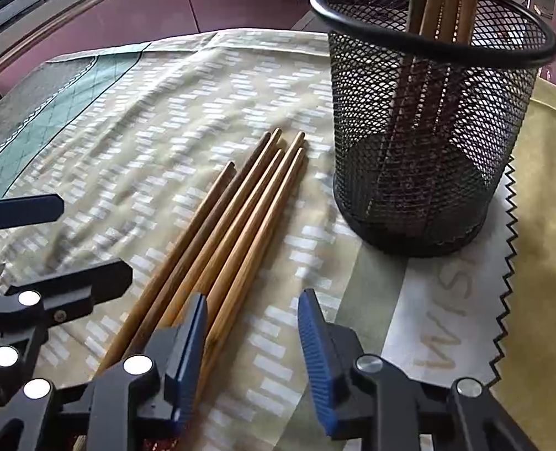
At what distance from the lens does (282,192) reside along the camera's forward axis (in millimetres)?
169

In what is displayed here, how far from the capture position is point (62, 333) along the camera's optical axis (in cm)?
14.0

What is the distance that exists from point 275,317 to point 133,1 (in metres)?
0.99

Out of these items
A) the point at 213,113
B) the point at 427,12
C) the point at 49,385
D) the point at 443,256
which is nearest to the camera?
the point at 49,385

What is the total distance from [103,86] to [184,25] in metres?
0.87

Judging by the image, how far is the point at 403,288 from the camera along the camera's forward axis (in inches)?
5.26

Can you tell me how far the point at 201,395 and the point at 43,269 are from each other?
12.6 cm

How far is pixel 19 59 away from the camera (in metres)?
0.50

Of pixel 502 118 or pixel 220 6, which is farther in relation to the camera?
pixel 220 6

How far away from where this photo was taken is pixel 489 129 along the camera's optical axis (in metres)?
0.09

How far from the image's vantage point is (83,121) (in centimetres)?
25.9

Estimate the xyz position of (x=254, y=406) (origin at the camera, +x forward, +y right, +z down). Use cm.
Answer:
(11.5, -0.8, 6.8)

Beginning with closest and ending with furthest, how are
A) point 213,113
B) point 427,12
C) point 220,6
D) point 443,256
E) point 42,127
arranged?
1. point 427,12
2. point 443,256
3. point 213,113
4. point 42,127
5. point 220,6

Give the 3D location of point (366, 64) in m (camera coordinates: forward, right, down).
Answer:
(0.089, 0.027, -0.047)

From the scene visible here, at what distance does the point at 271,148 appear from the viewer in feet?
0.63

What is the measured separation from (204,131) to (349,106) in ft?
0.42

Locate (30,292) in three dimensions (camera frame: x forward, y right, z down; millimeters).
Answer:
(91, -83, 23)

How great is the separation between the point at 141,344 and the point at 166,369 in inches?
2.46

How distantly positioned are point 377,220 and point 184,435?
118mm

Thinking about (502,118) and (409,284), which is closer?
(502,118)

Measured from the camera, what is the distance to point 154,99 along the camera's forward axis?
249mm

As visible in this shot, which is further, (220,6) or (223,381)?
(220,6)

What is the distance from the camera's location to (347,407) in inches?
2.72
